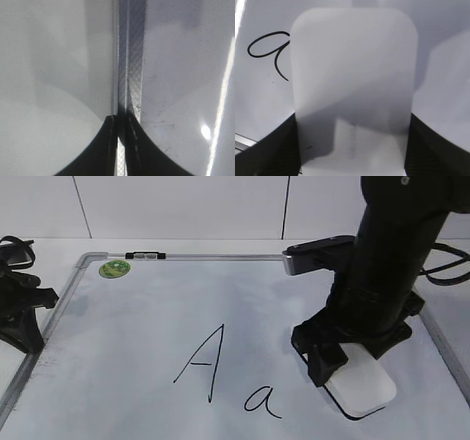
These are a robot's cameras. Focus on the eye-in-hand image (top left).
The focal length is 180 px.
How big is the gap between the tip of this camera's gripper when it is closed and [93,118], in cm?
2.5

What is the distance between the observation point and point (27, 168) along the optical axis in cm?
13.4

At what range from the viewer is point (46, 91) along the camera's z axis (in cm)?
11.8

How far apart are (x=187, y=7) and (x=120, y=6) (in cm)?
4.1

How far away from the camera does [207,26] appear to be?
11.7cm

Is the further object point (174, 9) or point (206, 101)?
point (206, 101)

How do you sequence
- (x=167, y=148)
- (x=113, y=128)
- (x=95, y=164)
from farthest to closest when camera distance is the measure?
(x=167, y=148), (x=113, y=128), (x=95, y=164)

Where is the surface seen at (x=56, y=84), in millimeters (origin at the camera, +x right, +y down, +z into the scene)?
(-39, 2, 117)

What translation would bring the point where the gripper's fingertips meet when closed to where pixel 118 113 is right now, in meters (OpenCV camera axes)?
(-0.002, -0.014, 0.004)

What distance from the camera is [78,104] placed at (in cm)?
12.5

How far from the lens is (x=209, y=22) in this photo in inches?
4.58

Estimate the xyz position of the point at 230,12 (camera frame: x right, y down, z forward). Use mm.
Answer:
(72, -44, 116)

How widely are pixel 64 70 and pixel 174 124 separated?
90 mm

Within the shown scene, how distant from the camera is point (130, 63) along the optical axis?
0.117m

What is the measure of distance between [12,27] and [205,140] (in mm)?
159

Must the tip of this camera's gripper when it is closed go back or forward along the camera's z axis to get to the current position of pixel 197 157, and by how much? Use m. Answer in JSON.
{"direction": "forward", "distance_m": 0.034}

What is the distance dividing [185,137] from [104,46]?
3.77 inches

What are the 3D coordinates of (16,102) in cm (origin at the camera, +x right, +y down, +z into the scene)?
(-6.4, 1.3, 11.6)

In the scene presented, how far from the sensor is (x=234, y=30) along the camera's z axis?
12.1 centimetres

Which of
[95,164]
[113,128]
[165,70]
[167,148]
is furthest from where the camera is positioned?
[167,148]

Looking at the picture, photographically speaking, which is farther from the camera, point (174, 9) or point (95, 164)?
point (174, 9)

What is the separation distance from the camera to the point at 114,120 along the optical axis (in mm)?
107

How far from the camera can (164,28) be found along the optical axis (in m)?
0.112

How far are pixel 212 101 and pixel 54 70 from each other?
0.381ft

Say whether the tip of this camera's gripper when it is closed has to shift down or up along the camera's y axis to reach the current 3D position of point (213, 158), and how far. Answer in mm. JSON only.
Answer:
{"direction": "down", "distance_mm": 31}

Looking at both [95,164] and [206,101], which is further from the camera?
[206,101]

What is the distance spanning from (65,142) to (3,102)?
0.050m
